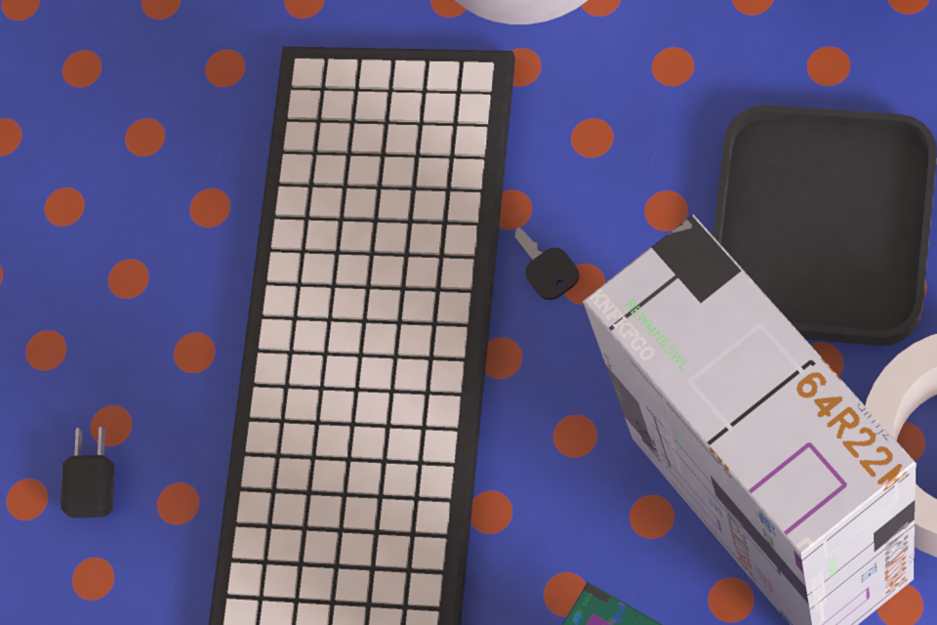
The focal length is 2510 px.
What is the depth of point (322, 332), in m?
1.333
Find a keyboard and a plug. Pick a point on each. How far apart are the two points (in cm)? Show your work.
Keyboard: pixel (366, 340), depth: about 132.8 cm
Plug: pixel (88, 481), depth: about 132.5 cm
Gap across the image: about 16.4 cm
Depth gap = 132.8 - 132.5 = 0.3 cm
Distance = sqrt(gap across the image^2 + depth gap^2) = sqrt(16.4^2 + 0.3^2) = 16.4 cm
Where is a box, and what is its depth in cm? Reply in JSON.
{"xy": [756, 431], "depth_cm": 106.7}
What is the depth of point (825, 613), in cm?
117.8
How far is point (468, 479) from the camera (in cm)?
129.8
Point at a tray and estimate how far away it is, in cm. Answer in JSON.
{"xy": [831, 217], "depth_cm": 132.3}
